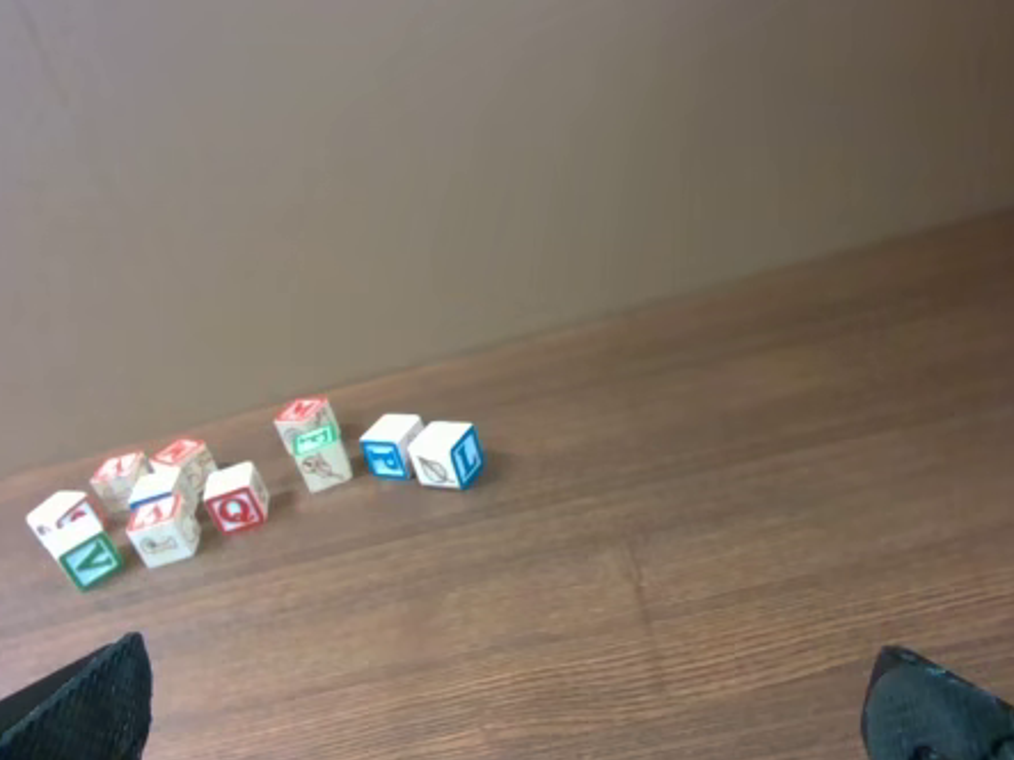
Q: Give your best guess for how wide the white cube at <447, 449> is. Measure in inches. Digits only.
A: 1.7
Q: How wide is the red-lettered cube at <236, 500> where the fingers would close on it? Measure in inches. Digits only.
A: 1.5
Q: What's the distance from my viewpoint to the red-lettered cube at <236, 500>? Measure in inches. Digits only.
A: 18.2
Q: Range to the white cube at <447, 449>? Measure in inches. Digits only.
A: 17.2
